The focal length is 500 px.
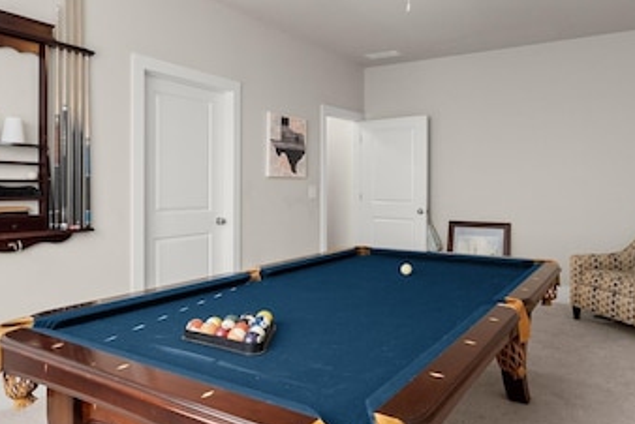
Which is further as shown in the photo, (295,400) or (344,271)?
(344,271)

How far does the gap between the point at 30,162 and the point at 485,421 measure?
2.65m

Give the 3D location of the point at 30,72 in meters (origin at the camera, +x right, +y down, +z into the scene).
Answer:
(-1.52, -0.74, 2.67)

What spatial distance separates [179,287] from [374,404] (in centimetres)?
116

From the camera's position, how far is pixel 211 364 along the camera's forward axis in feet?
3.99

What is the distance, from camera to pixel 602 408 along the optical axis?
8.40ft

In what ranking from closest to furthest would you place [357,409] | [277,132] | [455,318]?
[357,409]
[455,318]
[277,132]

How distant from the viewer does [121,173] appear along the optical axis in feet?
10.3

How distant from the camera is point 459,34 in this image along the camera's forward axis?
15.1ft

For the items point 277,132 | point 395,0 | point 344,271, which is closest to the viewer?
point 344,271

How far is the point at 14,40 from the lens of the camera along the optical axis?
8.52 ft

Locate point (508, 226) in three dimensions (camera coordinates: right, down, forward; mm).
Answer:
(1938, 141, 5105)

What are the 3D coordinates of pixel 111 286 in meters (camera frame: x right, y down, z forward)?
(-1.27, 0.46, 3.13)

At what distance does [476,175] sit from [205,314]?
13.7ft

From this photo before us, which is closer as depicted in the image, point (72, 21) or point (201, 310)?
point (201, 310)

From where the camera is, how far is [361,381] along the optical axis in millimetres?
1132

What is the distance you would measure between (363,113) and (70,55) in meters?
3.63

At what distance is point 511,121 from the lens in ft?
16.6

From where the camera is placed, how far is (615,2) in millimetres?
3788

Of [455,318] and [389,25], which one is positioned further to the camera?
[389,25]

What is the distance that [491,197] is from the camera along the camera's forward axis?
17.1 ft

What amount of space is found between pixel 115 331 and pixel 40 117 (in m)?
1.73

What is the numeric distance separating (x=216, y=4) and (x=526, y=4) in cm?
237
